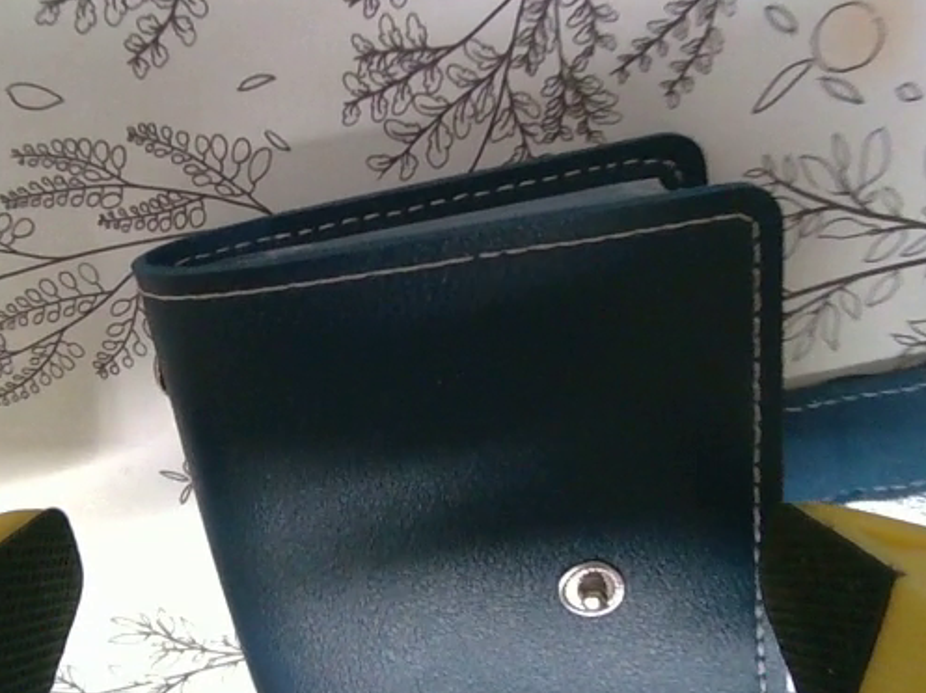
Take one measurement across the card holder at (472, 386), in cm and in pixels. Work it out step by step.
True size ≈ 7.5 cm
Edge pixels: (180, 429), (780, 427)
Size in pixels = sqrt((780 - 180)^2 + (429 - 427)^2) = 600 px
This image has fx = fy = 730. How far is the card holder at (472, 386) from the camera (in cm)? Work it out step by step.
Distance = focal length * true size / size in pixels = 730 * 7.5 / 600 = 9.1 cm
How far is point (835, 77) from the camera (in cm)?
9.6
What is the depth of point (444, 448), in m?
0.090
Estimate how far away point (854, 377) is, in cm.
10.8
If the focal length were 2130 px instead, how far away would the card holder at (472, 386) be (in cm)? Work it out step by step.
Distance = focal length * true size / size in pixels = 2130 * 7.5 / 600 = 26.6 cm
